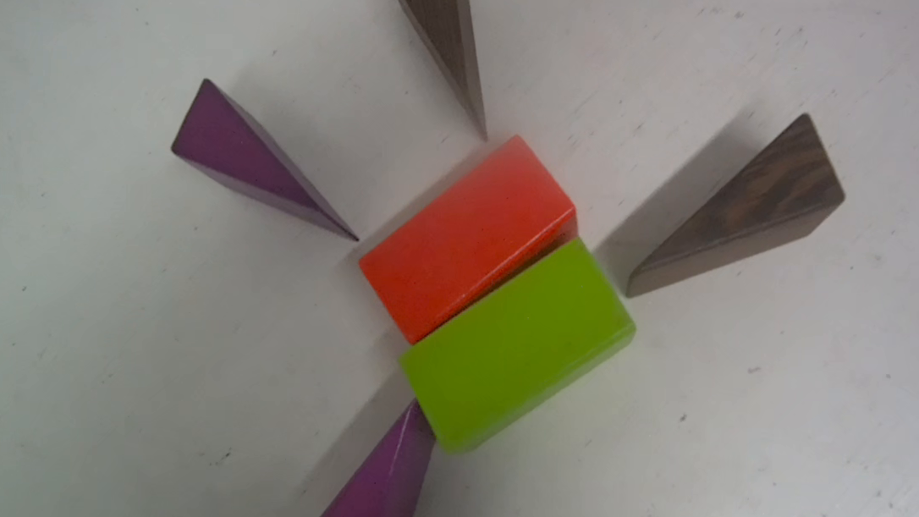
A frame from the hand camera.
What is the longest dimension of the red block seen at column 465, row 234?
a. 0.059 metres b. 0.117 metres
a.
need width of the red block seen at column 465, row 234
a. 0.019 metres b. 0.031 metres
b.
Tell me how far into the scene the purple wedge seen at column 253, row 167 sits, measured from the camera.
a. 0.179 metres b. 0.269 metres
a.
